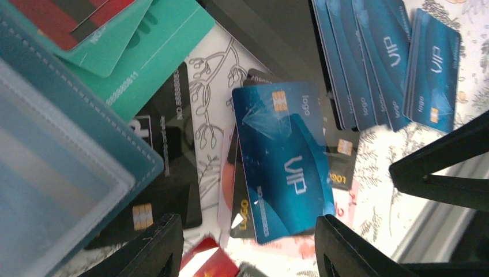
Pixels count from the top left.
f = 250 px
Q1. Is the right half of the image free of the part of the card holder at (78, 164)?
(A) yes (B) no
A1. (A)

Q2. If a marble started at the card holder at (78, 164) and rolled straight toward the right edge of the photo, would it cross the photo's centre line?
(A) yes (B) no
A2. (A)

Q3. A robot must reject the incorrect claim about distance to the camera. Which does it reject: the sleeved VIP card at (433, 77) is nearer or the red card at (206, 262) is nearer?
(A) the red card is nearer (B) the sleeved VIP card is nearer
A3. (B)

Q4. In Hebrew reading order, which of the sleeved VIP card at (433, 77) or the red card at (206, 262) would be read first?
(A) the sleeved VIP card (B) the red card
A4. (A)

Q5. Suppose a lens blur is added that grows stronger with distance from the camera. Which of the red card at (206, 262) or the sleeved VIP card at (433, 77) would be less blurred?
(A) the red card (B) the sleeved VIP card
A5. (A)

Q6. Suppose this photo were printed on window glass so it reads correctly from indoors. Seen from indoors, is the blue VIP card at (277, 109) to the right or left of the sleeved VIP card at (433, 77)?
(A) right (B) left
A6. (B)

